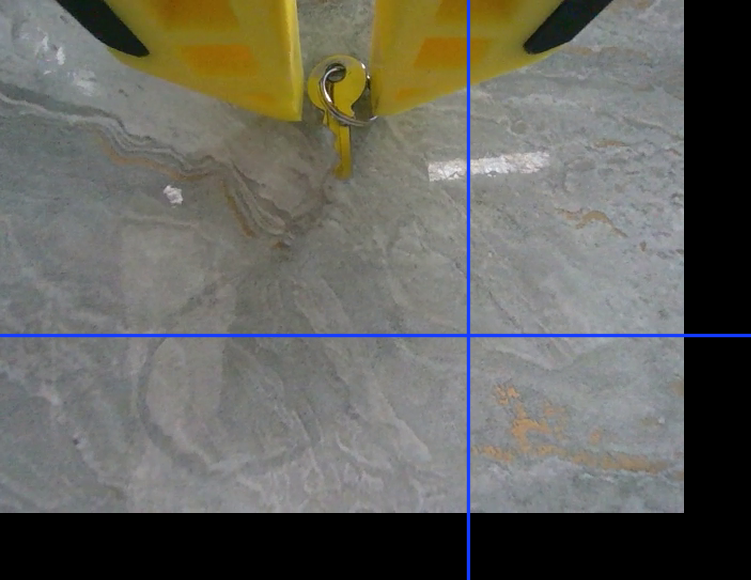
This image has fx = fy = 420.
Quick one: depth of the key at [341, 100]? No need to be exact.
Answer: 9 cm.
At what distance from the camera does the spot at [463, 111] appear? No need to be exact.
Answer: 10 cm.
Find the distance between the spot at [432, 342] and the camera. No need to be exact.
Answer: 8 cm.
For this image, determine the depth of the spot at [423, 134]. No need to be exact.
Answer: 10 cm.
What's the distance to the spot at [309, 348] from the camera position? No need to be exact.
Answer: 8 cm.
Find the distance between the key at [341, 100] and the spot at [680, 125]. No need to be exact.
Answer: 9 cm.
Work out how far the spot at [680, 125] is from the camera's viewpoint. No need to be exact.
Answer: 10 cm.
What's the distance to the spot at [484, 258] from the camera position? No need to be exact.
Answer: 9 cm.
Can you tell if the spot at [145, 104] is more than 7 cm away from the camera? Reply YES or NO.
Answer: YES.
